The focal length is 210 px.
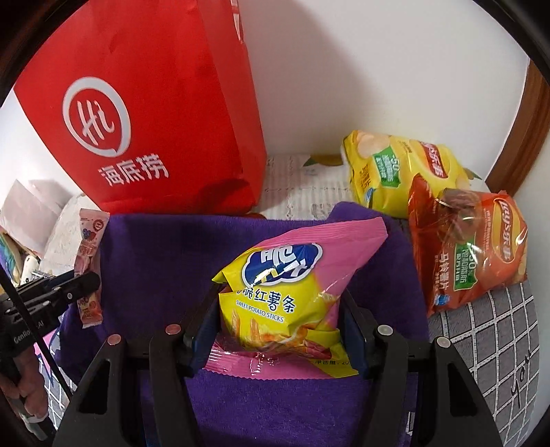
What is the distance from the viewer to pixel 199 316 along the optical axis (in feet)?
0.265

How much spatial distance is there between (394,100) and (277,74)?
15.1 centimetres

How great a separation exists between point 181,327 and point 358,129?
0.940 feet

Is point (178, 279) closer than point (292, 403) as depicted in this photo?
No

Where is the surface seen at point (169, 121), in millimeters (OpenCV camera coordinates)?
(-77, -79, 118)

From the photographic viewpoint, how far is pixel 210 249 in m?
0.189

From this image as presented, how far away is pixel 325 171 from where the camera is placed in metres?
0.257

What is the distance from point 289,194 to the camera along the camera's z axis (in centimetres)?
24.2

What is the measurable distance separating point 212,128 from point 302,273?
0.114 metres

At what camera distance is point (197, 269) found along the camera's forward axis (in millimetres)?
187

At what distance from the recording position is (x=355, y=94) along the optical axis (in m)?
0.205

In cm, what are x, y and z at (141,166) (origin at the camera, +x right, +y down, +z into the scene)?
(-12.2, -6.0, 15.1)

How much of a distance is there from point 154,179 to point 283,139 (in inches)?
6.82

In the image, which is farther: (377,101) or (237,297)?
(377,101)

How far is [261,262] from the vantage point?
97mm

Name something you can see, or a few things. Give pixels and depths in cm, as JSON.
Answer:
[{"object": "purple cloth", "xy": [164, 254], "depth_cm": 19.6}]

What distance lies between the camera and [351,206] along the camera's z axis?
17.6 cm

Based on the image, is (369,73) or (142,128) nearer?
(142,128)
